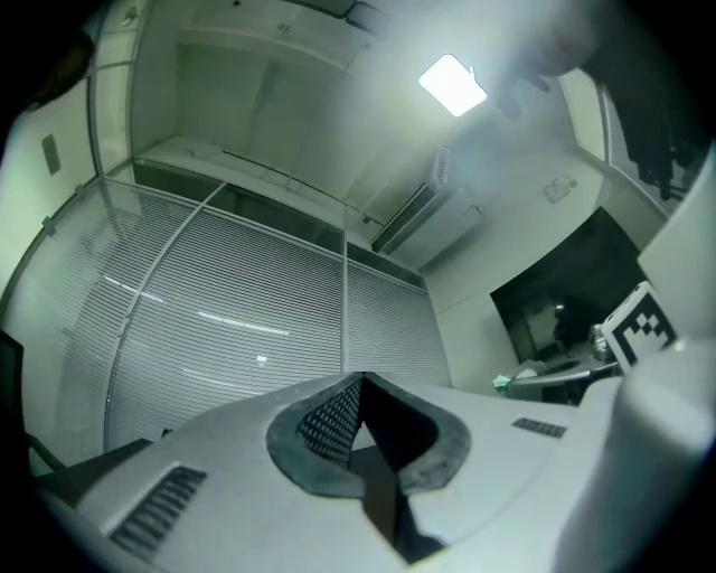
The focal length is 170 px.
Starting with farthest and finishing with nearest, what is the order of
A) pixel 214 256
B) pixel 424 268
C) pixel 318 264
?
pixel 424 268, pixel 318 264, pixel 214 256

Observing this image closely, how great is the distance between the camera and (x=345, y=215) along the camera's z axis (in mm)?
2037

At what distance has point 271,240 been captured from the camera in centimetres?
121.2

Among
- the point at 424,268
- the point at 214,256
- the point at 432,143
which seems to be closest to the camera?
the point at 214,256

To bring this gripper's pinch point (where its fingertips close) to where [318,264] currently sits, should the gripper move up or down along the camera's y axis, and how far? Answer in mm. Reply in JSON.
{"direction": "up", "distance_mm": 250}

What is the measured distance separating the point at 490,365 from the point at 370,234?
2.012 m

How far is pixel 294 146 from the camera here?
1540 millimetres

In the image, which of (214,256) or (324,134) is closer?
(214,256)

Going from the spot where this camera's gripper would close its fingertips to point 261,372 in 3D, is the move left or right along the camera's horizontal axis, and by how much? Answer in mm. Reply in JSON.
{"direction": "left", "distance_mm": 538}

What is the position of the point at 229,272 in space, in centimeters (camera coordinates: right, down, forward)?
(-83.0, -9.8, 90.5)

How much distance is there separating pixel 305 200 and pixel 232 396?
6.176ft

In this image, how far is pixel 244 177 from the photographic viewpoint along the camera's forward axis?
136.1 centimetres

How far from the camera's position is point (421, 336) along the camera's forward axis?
1676mm

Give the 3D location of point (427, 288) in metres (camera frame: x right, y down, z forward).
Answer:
(0.933, 0.001, 2.290)

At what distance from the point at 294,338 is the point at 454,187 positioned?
1.879 m

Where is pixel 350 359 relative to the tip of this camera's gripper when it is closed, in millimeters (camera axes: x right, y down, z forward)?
(-84, 442, 999)

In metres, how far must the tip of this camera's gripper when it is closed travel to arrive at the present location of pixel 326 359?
1.021

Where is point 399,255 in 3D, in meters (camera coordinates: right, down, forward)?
(0.491, -0.417, 2.117)

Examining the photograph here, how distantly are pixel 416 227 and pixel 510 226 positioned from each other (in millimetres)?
1142

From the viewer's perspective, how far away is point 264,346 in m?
0.839

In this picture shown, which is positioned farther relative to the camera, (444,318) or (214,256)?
(444,318)

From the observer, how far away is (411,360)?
1418mm

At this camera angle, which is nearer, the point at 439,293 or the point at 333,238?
the point at 333,238

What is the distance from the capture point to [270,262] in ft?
3.660

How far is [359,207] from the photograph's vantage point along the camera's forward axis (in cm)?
228.5

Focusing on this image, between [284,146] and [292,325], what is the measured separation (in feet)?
6.606

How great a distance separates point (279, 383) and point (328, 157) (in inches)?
88.82
